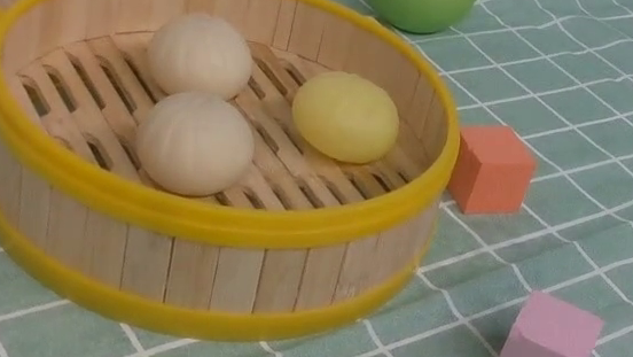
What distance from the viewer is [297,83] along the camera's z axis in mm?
576

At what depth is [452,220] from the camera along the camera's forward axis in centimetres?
54.4

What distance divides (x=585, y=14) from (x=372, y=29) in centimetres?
32.5

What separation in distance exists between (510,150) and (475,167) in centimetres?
2.3

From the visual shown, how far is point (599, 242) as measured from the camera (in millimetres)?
558

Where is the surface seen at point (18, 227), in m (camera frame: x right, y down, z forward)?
(-0.122, 0.020, 0.443)

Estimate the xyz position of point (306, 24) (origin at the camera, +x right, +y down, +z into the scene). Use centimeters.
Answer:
(-0.5, -8.7, 58.7)

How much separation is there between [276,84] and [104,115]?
104 mm

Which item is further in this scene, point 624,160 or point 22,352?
point 624,160

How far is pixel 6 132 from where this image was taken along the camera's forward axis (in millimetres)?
430

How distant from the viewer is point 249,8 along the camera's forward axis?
58.4cm

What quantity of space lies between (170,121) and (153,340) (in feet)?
0.312

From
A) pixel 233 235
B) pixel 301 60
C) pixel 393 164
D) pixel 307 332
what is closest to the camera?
pixel 233 235

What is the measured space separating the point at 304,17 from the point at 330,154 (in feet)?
0.343

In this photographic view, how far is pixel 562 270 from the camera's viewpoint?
0.527 meters

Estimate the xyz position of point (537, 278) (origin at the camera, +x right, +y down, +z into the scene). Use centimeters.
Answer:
(11.2, 5.1, 51.7)

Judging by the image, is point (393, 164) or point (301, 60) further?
point (301, 60)

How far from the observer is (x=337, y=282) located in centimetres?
44.3

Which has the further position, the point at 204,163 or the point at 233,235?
the point at 204,163

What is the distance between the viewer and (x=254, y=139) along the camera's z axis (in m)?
0.520

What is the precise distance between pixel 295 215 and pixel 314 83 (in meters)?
0.128

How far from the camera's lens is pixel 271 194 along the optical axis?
0.482m

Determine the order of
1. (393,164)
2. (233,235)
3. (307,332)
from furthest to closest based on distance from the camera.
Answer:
(393,164) > (307,332) > (233,235)
